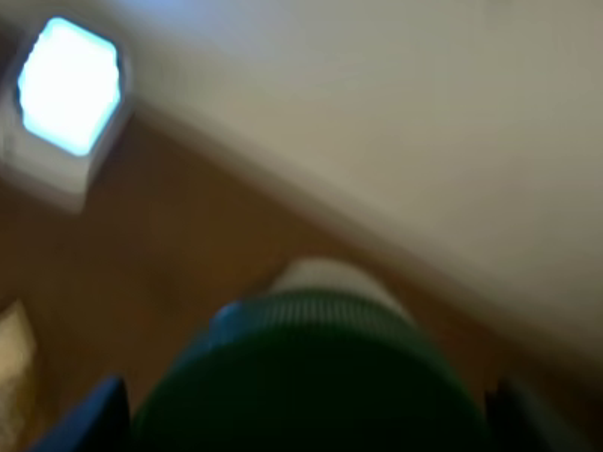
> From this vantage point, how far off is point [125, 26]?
Maybe 45.2 centimeters.
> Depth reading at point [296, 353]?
About 7.0 centimeters from the camera.
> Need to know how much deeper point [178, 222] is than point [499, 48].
Just about 17.5 centimeters.
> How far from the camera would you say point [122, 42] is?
Estimated at 47.3 centimeters.
